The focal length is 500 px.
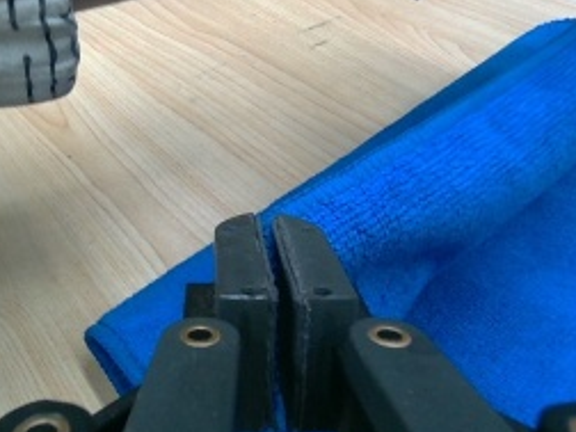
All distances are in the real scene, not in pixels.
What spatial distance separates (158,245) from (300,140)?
98 mm

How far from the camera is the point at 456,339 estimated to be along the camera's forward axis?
7.38 inches

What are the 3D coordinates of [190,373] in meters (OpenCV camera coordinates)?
(-0.012, 0.020, 0.060)

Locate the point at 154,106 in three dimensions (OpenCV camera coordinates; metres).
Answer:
(-0.080, -0.065, 0.289)

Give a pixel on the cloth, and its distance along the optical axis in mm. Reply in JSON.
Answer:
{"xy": [563, 259], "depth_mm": 214}

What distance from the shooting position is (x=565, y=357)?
7.32 inches

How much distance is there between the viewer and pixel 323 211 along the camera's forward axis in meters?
0.13

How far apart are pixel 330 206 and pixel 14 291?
5.79 inches

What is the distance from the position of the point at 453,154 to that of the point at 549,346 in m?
0.09

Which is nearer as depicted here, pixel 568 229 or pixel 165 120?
pixel 568 229

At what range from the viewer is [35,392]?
168mm

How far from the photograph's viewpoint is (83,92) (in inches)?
11.75

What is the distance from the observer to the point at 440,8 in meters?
0.38

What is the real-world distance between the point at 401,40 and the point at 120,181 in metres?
0.21

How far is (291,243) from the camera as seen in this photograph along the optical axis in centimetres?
9.5

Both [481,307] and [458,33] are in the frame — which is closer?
[481,307]

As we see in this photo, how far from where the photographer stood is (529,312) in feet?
0.65

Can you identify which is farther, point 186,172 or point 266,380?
point 186,172
